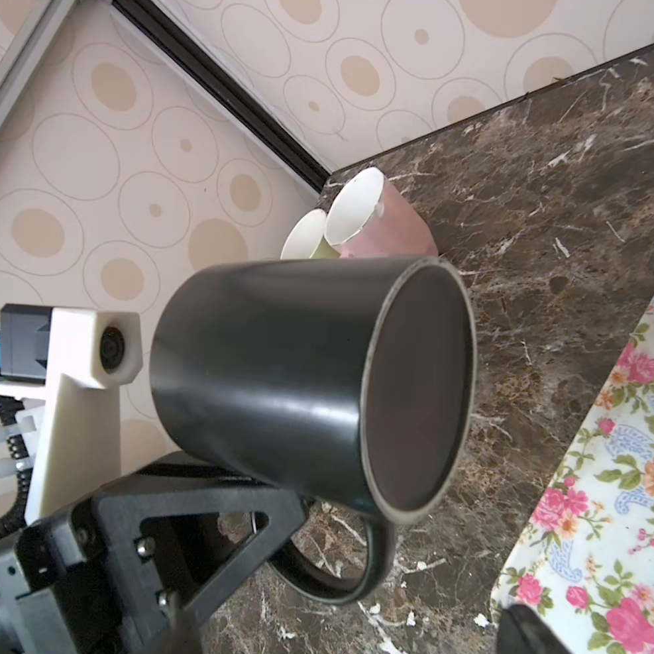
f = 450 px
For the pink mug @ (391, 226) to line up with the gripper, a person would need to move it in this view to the left.
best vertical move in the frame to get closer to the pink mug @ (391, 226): up
